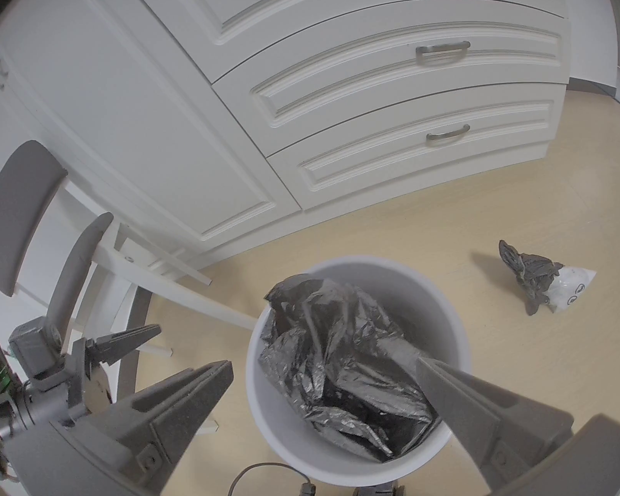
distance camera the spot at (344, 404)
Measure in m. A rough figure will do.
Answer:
~0.15 m
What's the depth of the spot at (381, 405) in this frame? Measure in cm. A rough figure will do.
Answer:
~13 cm
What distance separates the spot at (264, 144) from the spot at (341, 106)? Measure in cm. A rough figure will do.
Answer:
~17 cm
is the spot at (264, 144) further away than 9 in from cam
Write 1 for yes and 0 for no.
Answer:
1
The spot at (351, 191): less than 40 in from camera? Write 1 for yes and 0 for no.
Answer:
1
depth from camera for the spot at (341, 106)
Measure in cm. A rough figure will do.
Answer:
~33 cm
